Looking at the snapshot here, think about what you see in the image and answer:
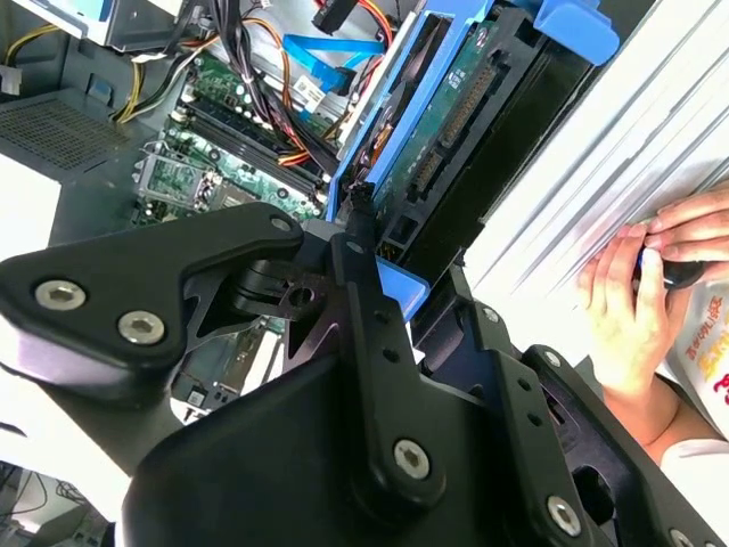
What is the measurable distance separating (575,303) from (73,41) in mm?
575

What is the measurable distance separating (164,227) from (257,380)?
0.416 meters

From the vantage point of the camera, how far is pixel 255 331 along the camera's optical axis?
52.3 centimetres

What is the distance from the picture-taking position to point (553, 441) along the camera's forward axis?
0.264 ft

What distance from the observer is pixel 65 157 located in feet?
1.119

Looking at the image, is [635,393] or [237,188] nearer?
[237,188]

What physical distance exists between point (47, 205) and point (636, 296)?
52.5 centimetres

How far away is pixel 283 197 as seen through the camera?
458 millimetres

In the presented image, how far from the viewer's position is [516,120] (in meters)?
0.113

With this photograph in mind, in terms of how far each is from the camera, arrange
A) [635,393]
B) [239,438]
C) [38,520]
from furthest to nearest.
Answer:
[38,520]
[635,393]
[239,438]

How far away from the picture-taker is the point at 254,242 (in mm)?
97

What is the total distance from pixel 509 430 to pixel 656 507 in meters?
0.031

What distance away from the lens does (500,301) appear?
1.707ft

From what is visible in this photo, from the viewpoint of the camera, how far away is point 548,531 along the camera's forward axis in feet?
0.205

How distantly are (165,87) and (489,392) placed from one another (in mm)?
424

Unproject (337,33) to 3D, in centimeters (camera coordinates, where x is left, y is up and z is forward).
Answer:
(2.2, 20.9, 39.5)

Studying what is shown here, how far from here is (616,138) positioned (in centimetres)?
42.2

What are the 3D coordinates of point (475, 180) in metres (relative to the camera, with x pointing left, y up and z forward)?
(-0.031, 0.025, 0.124)

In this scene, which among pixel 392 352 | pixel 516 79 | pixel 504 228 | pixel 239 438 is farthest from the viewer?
pixel 504 228

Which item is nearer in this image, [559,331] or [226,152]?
[226,152]

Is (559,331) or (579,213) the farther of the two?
(559,331)

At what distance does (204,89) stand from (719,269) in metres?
0.515

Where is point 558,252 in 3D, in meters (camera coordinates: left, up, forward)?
(-0.211, 0.020, 0.485)
